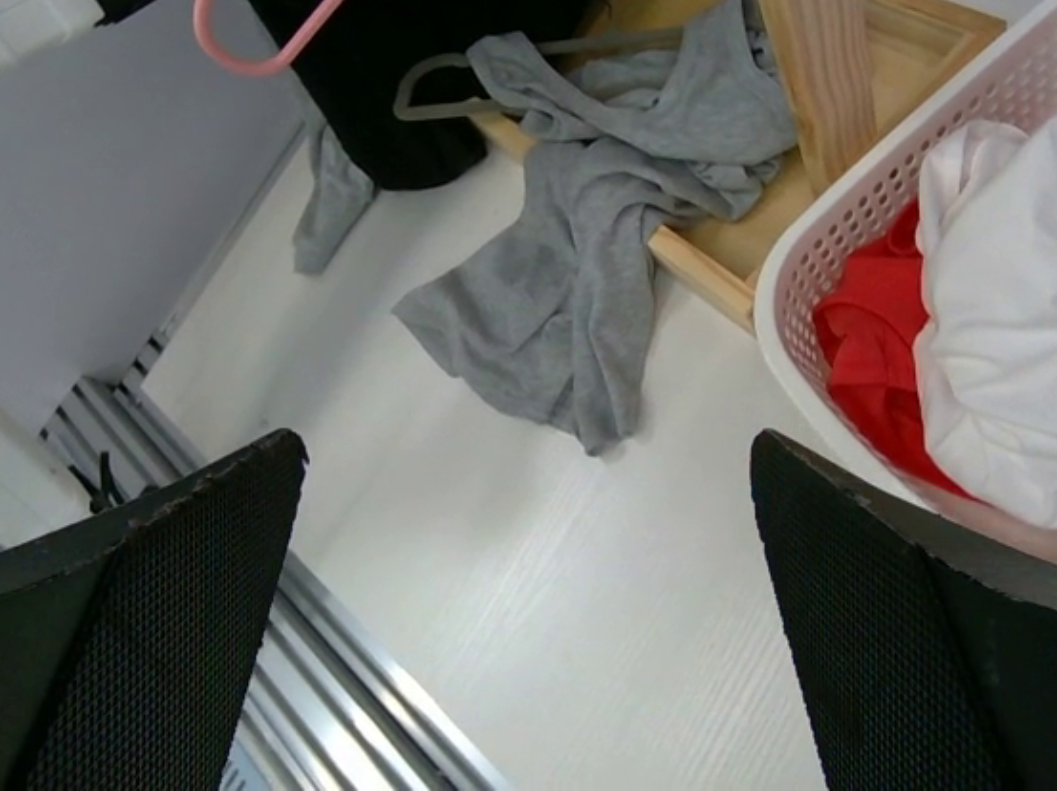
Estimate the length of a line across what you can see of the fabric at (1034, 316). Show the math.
Physical span ≈ 17.7 cm
Edges: (1034, 134), (1034, 524)
Apparent span = 524 - 134 = 390 px
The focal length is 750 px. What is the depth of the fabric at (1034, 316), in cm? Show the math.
Depth = focal length × physical span / apparent span = 750 × 17.7 / 390 = 34.0 cm
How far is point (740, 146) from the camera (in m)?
0.502
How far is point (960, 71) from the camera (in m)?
0.412
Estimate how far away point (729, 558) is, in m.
0.460
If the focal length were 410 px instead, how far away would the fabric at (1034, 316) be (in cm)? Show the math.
Depth = focal length × physical span / apparent span = 410 × 17.7 / 390 = 18.6 cm
